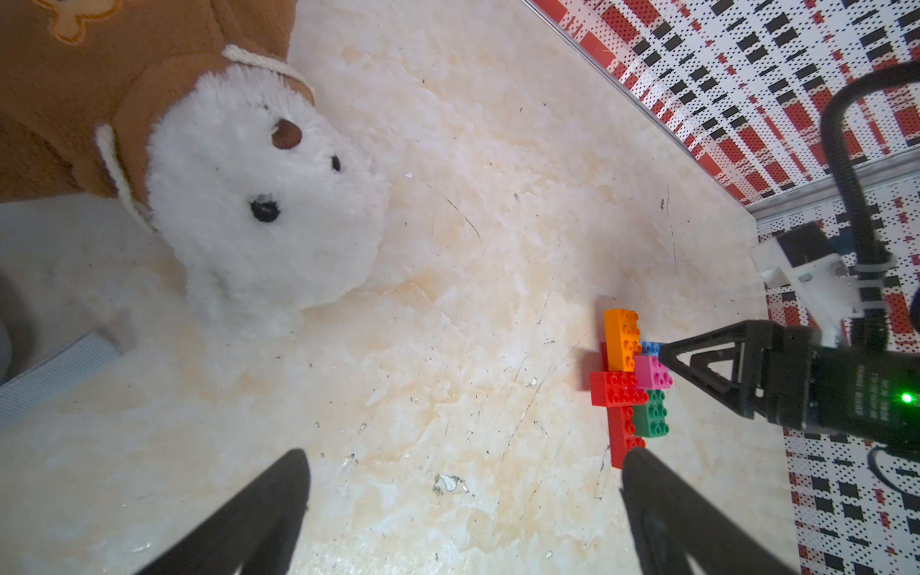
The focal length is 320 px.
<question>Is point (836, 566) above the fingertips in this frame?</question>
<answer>nope</answer>
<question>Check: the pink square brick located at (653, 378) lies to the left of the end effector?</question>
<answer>nope</answer>
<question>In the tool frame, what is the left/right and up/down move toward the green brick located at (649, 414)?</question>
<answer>right 19.3 centimetres / down 17.6 centimetres</answer>
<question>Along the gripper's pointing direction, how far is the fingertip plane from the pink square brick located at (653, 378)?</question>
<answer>about 19.0 centimetres</answer>
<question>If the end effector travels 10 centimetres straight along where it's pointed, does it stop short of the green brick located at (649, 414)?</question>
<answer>yep</answer>
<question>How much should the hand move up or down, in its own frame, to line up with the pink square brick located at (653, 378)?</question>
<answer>down 14.0 centimetres</answer>
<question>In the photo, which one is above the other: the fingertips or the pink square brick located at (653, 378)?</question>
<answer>the pink square brick located at (653, 378)</answer>
